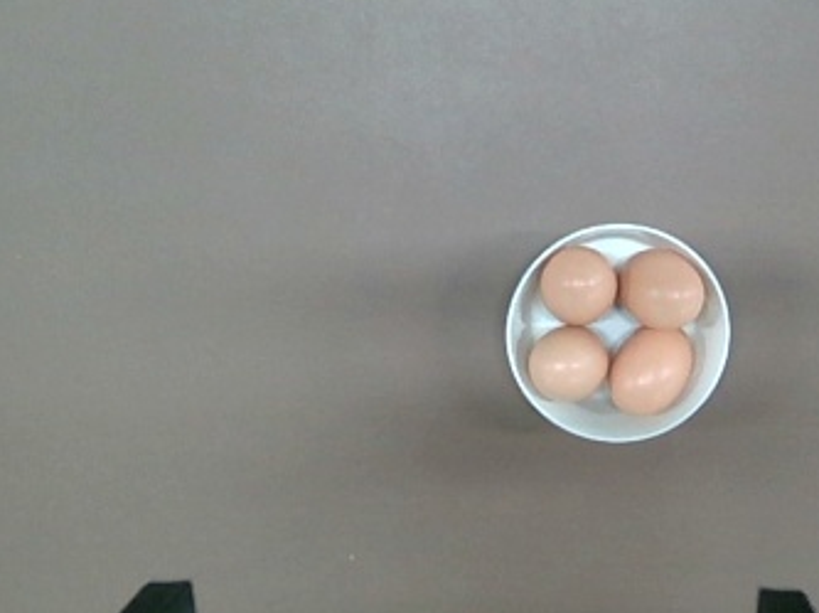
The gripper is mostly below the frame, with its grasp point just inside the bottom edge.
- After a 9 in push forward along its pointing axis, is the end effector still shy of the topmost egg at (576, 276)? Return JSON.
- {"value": true}
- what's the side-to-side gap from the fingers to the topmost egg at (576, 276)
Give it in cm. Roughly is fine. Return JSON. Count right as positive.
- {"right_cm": 3}
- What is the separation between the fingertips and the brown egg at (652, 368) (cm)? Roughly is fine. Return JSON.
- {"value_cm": 35}
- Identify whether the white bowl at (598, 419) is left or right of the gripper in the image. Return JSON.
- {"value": "right"}
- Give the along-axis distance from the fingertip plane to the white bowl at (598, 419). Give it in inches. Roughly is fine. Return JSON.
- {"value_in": 14}
